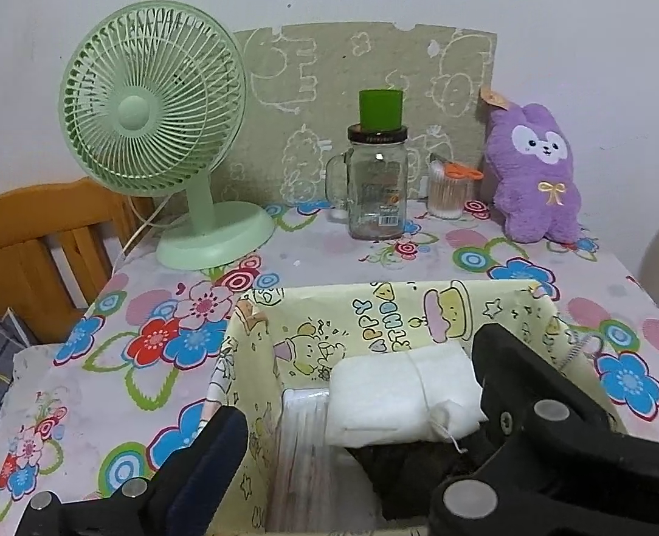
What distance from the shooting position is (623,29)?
388 millimetres

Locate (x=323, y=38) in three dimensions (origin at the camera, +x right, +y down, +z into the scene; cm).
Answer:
(-2.0, -33.0, 46.6)

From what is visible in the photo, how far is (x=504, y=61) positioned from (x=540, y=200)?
9.14 inches

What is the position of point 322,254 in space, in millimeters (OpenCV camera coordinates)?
(-9, -16, 456)

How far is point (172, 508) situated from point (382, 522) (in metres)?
0.159

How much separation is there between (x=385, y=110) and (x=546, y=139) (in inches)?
9.59

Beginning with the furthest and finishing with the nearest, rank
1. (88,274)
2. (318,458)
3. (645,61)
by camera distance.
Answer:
1. (88,274)
2. (645,61)
3. (318,458)

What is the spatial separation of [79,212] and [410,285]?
0.623 m

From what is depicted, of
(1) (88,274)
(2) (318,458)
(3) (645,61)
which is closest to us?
(2) (318,458)

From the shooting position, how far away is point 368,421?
0.186 m

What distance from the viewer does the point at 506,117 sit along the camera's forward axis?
0.467 metres

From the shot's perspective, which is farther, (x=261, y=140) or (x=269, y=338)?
(x=261, y=140)

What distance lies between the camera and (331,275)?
41.5 cm

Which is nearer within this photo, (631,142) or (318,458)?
(318,458)

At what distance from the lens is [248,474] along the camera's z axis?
0.559ft

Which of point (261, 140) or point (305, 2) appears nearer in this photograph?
point (305, 2)

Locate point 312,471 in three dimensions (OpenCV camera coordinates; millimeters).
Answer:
(-14, 127, 211)

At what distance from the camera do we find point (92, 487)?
20.8 cm

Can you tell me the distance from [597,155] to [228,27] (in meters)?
0.640

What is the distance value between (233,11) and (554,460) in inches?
23.27

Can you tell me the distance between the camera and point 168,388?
0.959 feet

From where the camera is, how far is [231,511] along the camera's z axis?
13.6cm

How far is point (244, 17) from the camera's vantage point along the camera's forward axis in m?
0.444
